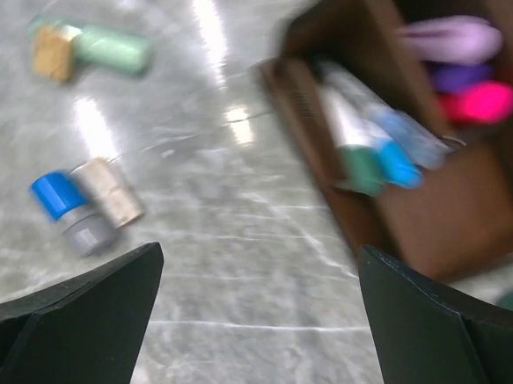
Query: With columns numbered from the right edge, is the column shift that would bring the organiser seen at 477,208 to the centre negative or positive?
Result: positive
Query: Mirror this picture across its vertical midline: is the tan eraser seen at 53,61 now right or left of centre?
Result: right
